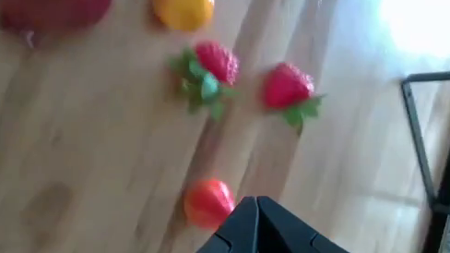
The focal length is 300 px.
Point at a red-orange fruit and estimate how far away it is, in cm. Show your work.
Pixel: (207, 200)
Edge pixels: (190, 220), (225, 185)
Apparent size = √((225 - 190)² + (220 - 185)²) = 49 px
True size ≈ 3.0 cm
Depth = focal length · true size / apparent size = 300 · 3.0 / 49 = 18.4 cm
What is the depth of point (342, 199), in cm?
28.9
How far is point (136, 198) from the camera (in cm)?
16.8
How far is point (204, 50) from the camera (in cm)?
15.7
